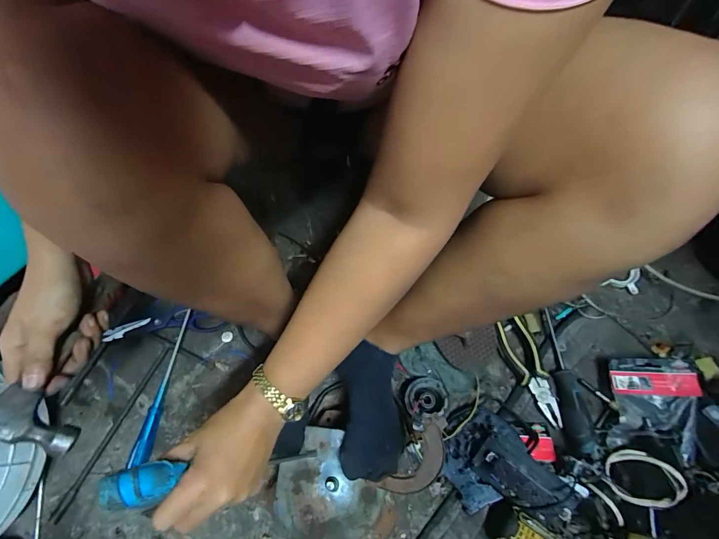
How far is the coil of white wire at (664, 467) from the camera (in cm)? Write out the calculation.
Opposite edges: (605, 459), (685, 498)
True span ≈ 10.9 cm
Apparent span = √((685 − 605)² + (498 − 459)²) = 89 px
Focal length ≈ 360 px
Depth = focal length × true span ÷ apparent span = 360 × 10.9 ÷ 89 = 44.1 cm
